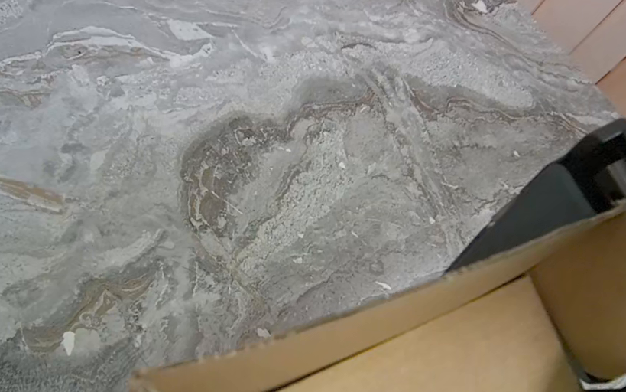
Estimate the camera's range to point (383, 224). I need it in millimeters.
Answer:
403 millimeters
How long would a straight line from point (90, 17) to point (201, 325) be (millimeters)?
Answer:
236 millimeters
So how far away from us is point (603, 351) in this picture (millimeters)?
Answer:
163 millimeters
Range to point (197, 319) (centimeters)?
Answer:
30.9 centimeters
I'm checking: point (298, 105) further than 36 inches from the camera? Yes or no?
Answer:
no
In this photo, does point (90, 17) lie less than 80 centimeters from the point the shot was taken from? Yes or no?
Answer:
yes
